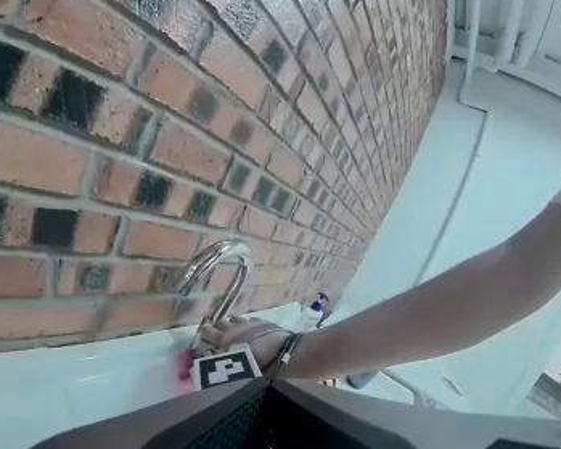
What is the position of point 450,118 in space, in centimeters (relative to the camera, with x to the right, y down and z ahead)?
(116.9, -76.1, 144.8)

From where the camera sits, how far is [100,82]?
0.178 metres

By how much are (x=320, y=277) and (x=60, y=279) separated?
90.2 cm

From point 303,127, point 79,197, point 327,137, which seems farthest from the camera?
point 327,137

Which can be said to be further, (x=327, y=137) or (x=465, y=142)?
(x=465, y=142)

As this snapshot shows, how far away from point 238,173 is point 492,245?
5.391 ft

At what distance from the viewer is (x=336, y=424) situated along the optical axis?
0.193 feet

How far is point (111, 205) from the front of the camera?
0.235 meters

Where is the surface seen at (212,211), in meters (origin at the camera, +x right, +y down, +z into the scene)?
(-0.103, -0.021, 0.365)

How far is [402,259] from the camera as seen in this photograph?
4.781 feet

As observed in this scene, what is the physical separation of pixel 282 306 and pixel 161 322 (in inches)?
18.72

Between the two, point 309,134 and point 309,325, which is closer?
point 309,134

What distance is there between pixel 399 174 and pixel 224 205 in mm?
1267

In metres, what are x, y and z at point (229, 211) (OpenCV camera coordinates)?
(-0.084, -0.022, 0.392)

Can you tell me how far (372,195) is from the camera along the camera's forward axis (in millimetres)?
1056

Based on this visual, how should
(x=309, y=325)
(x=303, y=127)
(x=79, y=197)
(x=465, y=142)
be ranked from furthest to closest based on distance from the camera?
(x=465, y=142) → (x=309, y=325) → (x=303, y=127) → (x=79, y=197)

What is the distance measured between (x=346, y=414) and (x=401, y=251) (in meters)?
1.600

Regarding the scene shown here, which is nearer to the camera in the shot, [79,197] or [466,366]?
[79,197]

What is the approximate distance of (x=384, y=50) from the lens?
1.866 ft

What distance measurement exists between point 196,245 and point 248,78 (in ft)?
0.835

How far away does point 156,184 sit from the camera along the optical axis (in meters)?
0.271

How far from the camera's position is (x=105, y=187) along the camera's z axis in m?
0.223

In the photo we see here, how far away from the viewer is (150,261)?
30.7 cm
